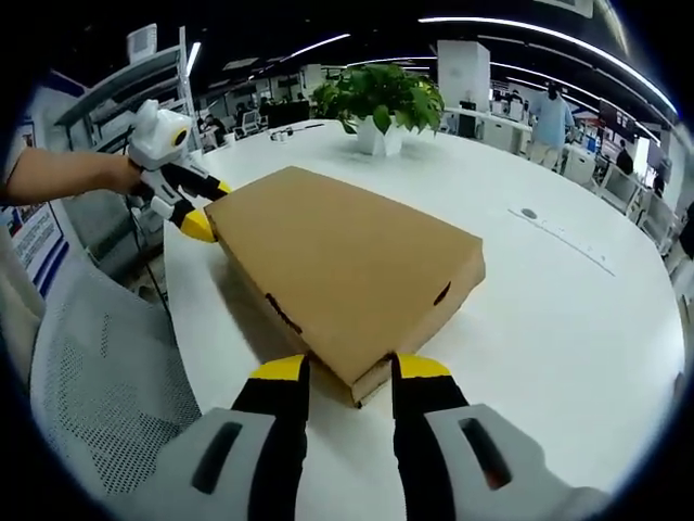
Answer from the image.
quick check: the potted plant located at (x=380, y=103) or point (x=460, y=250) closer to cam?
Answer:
point (x=460, y=250)
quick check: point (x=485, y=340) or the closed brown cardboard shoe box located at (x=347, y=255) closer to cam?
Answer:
the closed brown cardboard shoe box located at (x=347, y=255)
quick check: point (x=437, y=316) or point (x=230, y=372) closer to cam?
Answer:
point (x=437, y=316)
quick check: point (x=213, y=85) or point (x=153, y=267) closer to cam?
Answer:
point (x=153, y=267)
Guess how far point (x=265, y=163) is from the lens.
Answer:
70.4 cm
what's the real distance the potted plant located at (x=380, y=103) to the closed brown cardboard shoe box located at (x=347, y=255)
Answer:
52.4 cm
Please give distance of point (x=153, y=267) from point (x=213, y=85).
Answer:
591.1 cm
